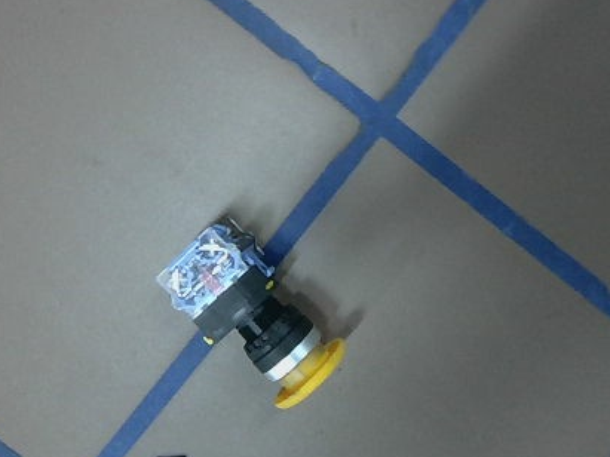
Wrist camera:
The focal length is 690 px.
- From this vantage point, how far off is point <575, 2>? (in centimeters) Just the number.
= 26.5
- How far does point <120, 371> lie from the point of view of this shot? (in centimeters) Just the number.
= 32.4
- Depth estimate for point <606, 321>, please. (in centimeters) Just the number.
= 29.1
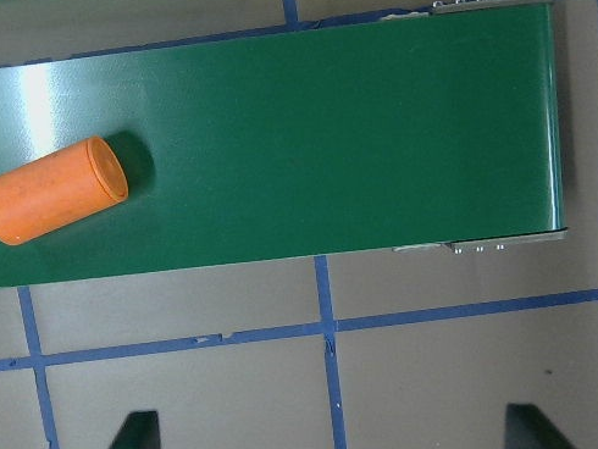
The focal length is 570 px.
- From this vantage point, how far off is point <79, 1>? (in centimeters) Just the number.
= 43.1
- How far does point <262, 431> lie from the point of view of this shot? (in centimeters) Just the number.
= 48.2
- Depth estimate for point <388, 70>, please. (in centimeters) Just the number.
= 37.2
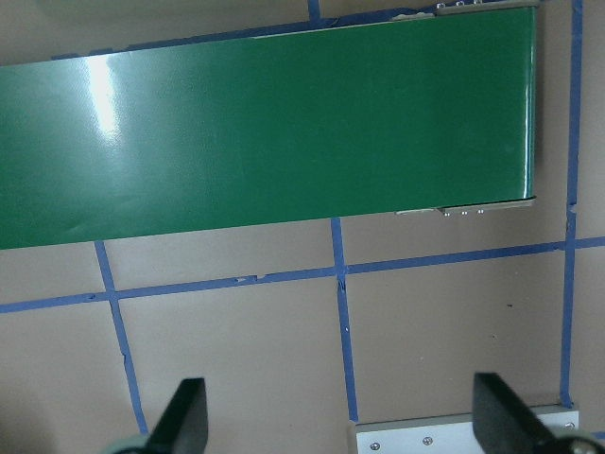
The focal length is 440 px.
- From this vantage point, how far off is point <566, 196>? (in centimeters) Just the number.
= 43.8
- How far does point <472, 49> lie from the point of view of this shot? (in centimeters) Just the number.
= 34.0
- Depth estimate for point <112, 310>, please. (in centimeters) Just the number.
= 47.7
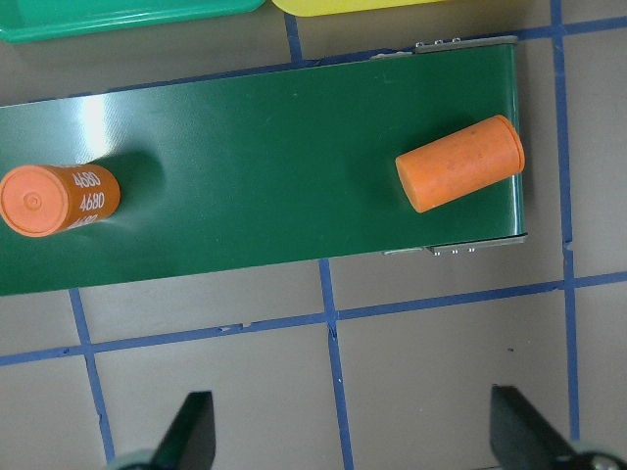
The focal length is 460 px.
- From this vantage point, how far off is point <293, 35>? (in centimeters) Just the number.
= 40.9
- How far does point <445, 390> lie from the point of view of this shot? (in centimeters) Just the number.
= 46.7
- Depth estimate for point <441, 453>, please. (in centimeters) Just the number.
= 48.0
